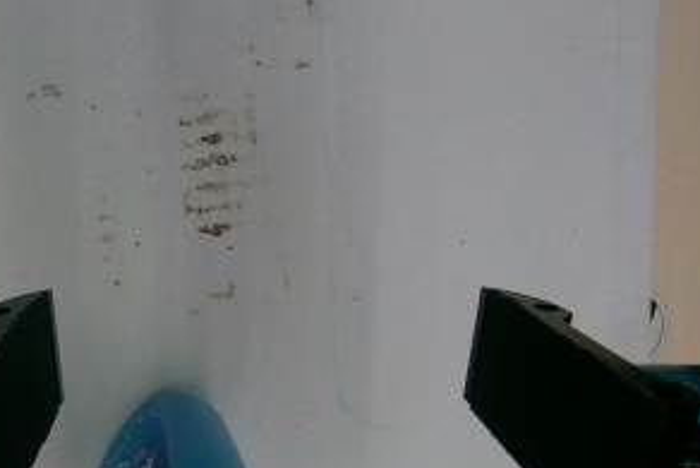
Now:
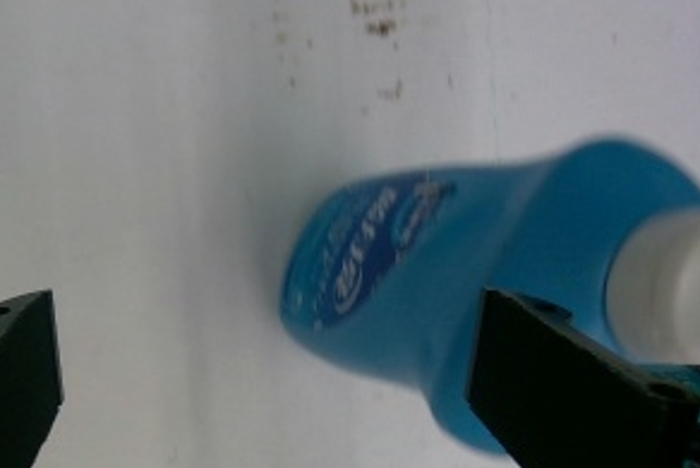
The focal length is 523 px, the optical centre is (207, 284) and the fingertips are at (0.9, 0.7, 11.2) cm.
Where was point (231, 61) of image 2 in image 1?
[52, 260]
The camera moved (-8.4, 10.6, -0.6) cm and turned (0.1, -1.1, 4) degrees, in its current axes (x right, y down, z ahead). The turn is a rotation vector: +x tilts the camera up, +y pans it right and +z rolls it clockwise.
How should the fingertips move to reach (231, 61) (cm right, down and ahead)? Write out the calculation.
Match in image 1: (52, 260)
Lens distortion: small
Without the rotation = (52, 260) rotated by (-0.1, 1.1, -4) degrees = (62, 272)
Shift in y = 272 - 61 = 211 px
Pixels from centre = 272 - 284 = -12 px
Depth = (focal length · move down - pixels from centre · move ahead) / shift = (523 · 10.6 - (-12) · (-0.6)) / 211 = (5543.8 - 7.2) / 211 = 5536.6 / 211 = 26.2 cm
Right of the camera = (x - centre x) · depth / focal length = (231 - 207) · 26.2 / 523 = 1.2 cm
Down from the camera = (y - centre y) · depth / focal length = (61 - 284) · 26.2 / 523 = -11.2 cm
From the fingertips = (right, down, depth) - fingertips = (1.2, -11.2, 26.2) - (0.9, 0.7, 11.2) = (0.3, -11.9, 15.0) cm
Between the fingers? no
